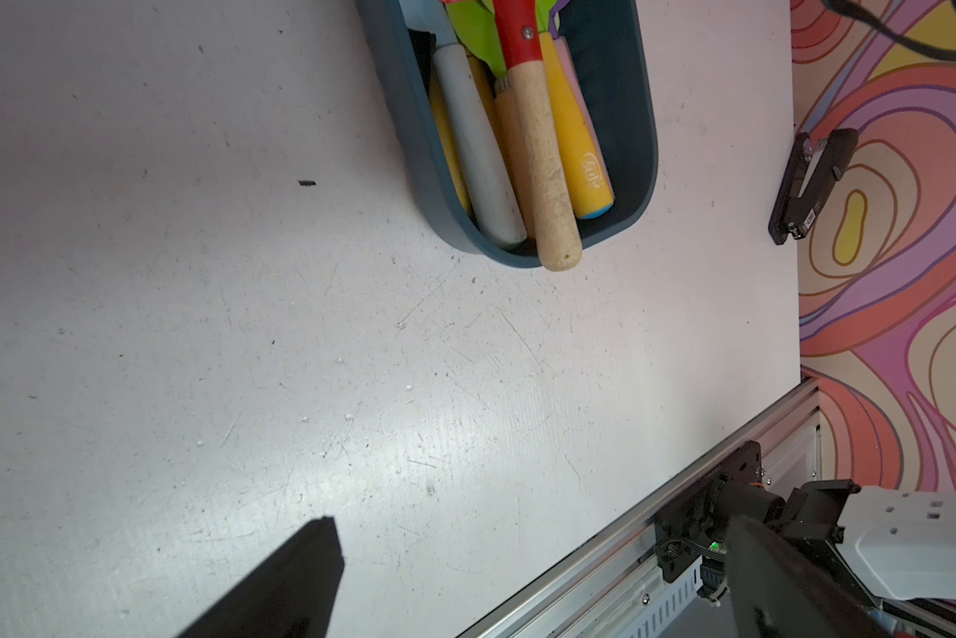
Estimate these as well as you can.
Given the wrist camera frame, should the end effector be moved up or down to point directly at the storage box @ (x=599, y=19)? up
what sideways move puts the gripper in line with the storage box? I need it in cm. 4.7 right
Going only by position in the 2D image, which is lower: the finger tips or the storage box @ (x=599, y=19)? the finger tips
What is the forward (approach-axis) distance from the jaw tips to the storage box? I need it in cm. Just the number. 27.1
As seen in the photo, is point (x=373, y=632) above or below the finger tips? below
